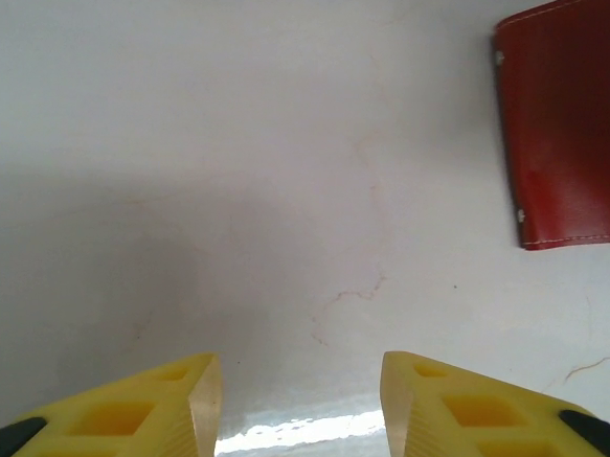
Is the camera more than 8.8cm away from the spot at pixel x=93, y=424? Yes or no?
no
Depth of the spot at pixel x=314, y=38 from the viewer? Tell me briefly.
The spot at pixel x=314, y=38 sits about 15.8cm away.
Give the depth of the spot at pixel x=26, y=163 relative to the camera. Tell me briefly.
12.0cm.
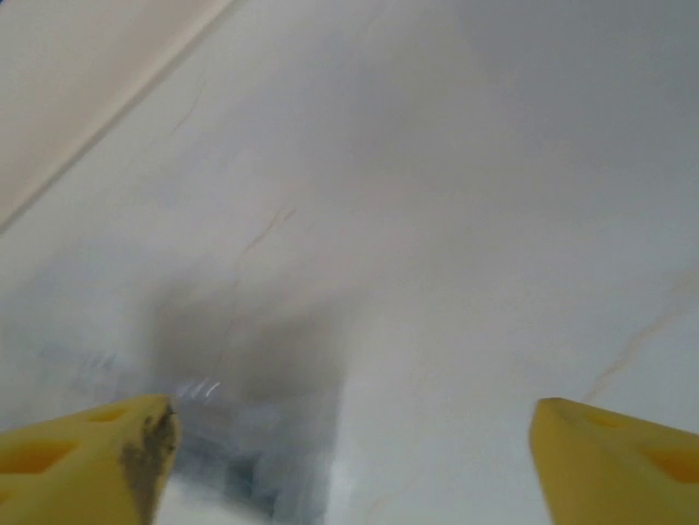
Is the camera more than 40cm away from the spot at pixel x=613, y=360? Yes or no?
no
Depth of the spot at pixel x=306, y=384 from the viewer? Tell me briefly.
The spot at pixel x=306, y=384 sits about 30.7cm away.
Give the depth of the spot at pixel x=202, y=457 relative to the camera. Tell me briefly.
34.7cm.
